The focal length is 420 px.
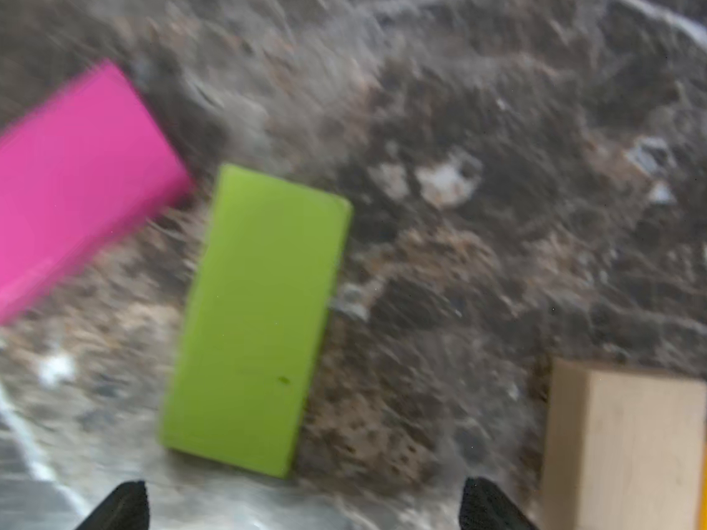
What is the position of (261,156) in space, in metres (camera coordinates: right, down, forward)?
(-0.024, -0.026, 0.107)

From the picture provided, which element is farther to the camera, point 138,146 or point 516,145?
point 516,145

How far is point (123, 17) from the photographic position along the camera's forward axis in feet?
0.329

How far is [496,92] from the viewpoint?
117 mm

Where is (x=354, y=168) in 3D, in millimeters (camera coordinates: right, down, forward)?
(0, -23, 111)

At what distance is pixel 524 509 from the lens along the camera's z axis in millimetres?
120

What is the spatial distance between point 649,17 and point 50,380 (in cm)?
18.1

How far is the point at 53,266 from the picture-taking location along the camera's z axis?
0.279 feet

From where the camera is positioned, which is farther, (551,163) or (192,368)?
(551,163)

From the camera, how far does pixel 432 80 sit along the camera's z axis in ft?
0.374

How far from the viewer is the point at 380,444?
112 mm

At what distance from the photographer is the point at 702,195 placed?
0.127 m

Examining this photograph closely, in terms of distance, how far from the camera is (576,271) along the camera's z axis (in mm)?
121

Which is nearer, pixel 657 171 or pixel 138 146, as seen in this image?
pixel 138 146

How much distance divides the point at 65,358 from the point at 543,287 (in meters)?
0.126

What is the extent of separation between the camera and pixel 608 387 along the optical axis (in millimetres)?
107

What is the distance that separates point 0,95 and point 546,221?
0.145m

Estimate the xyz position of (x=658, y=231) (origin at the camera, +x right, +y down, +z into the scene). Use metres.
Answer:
(0.080, -0.008, 0.125)

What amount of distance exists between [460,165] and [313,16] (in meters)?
0.053

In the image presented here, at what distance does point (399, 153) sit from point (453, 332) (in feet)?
0.151

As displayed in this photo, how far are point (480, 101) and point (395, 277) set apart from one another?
0.049 metres
